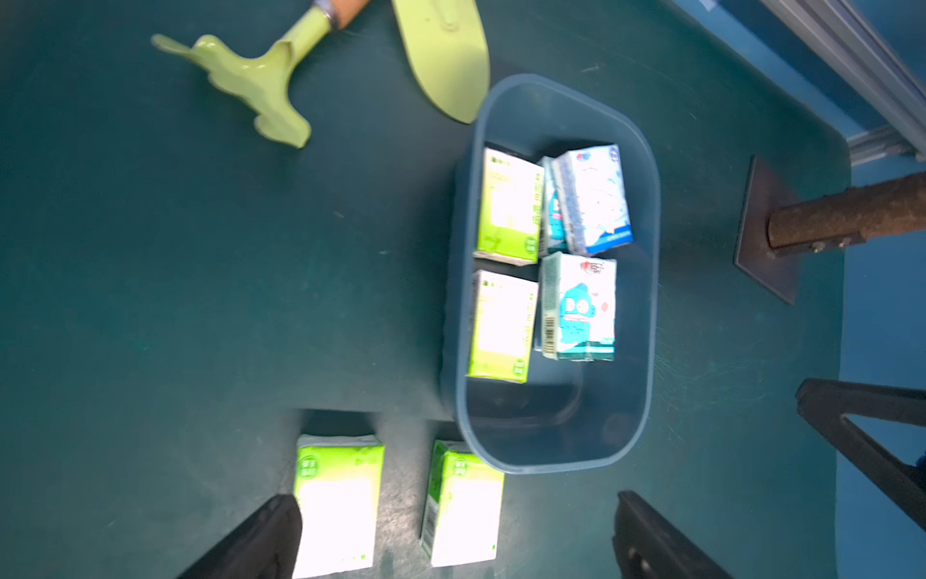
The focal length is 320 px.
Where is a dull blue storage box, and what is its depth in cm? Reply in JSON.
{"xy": [561, 423], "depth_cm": 27.4}
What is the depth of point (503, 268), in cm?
26.5
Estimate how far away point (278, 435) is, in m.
0.205
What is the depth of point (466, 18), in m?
0.248
